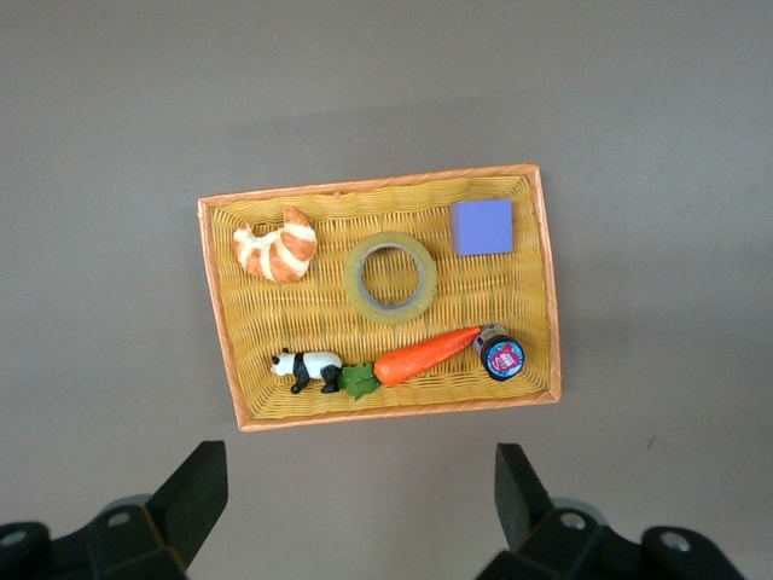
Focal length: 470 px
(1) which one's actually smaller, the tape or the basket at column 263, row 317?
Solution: the tape
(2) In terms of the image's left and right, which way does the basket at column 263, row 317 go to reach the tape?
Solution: right
